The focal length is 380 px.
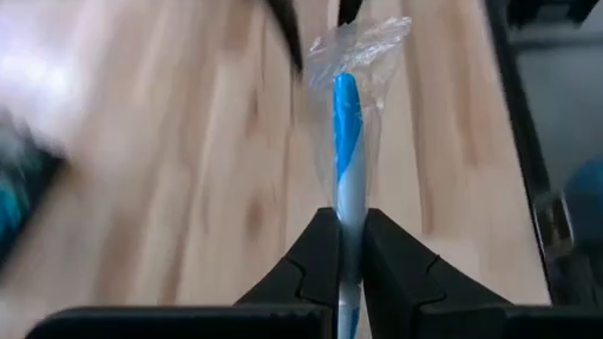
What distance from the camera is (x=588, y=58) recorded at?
4.226 ft

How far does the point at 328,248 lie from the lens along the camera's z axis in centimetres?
8.0

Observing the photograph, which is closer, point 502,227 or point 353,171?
point 353,171

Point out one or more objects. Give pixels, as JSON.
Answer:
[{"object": "blue toothbrush", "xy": [343, 128]}]

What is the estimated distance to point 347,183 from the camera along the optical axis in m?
0.092

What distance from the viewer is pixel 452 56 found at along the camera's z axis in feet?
1.371

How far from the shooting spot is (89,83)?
47.2 centimetres

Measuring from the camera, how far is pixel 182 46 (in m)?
0.478

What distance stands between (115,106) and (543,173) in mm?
462

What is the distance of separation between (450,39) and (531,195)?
0.197 m

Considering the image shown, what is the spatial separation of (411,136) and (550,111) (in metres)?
1.111

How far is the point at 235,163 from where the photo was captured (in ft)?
1.298

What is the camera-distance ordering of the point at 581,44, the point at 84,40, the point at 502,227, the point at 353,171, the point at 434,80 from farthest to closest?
the point at 581,44, the point at 84,40, the point at 434,80, the point at 502,227, the point at 353,171

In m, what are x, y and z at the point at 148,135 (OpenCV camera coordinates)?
(-0.170, -0.038, 0.425)

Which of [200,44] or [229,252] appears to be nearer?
[229,252]

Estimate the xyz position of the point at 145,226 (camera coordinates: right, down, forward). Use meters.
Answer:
(-0.153, 0.056, 0.378)

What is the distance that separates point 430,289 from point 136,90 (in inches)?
18.29

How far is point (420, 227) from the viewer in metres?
0.342
